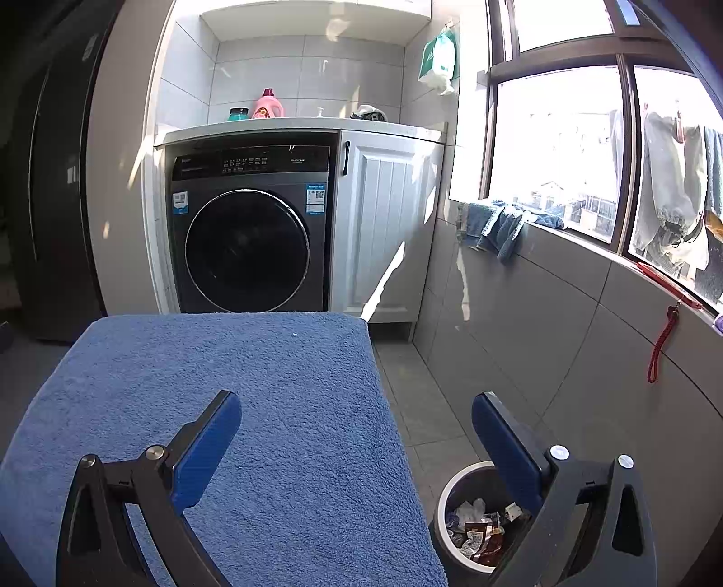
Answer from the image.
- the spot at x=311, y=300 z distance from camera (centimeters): 107.1
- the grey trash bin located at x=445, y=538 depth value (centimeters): 32.2
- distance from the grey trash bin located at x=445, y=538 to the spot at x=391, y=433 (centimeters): 24.7
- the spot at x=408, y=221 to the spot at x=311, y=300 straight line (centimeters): 48.5
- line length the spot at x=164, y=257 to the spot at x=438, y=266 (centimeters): 108.4
